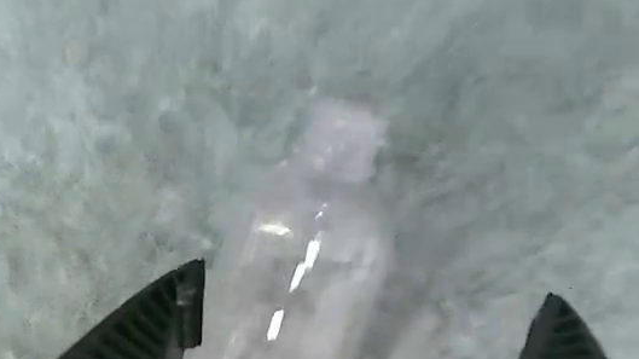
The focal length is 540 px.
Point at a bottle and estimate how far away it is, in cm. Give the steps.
Location: (296, 279)
Edges: (212, 274), (363, 331)
Span in pixels = √((363 − 212)² + (331 − 274)²) = 161 px
Real span ≈ 5.1 cm
Depth = focal length × real span ÷ span in pixels = 540 × 5.1 ÷ 161 = 17.1 cm
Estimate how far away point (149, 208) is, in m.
0.152
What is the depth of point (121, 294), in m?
0.160
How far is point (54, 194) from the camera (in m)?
0.149
